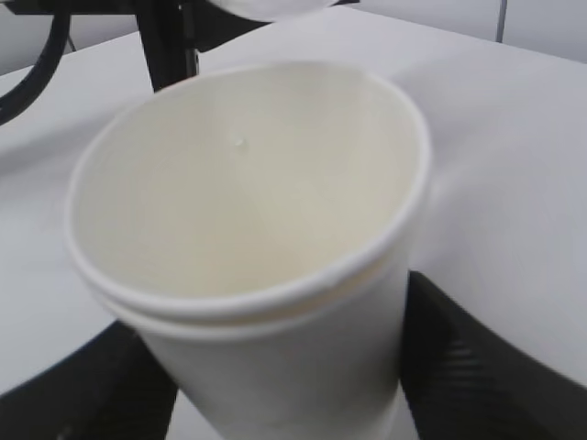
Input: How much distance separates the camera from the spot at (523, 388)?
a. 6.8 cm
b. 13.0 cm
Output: a
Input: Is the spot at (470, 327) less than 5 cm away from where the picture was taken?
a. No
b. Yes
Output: a
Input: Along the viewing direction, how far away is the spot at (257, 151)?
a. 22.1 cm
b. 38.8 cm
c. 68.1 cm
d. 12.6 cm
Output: d
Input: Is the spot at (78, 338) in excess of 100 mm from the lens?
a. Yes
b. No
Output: a
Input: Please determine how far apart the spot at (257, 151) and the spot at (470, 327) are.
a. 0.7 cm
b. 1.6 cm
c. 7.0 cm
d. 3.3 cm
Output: c
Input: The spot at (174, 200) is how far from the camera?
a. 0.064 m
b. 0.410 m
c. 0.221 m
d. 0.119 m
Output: d
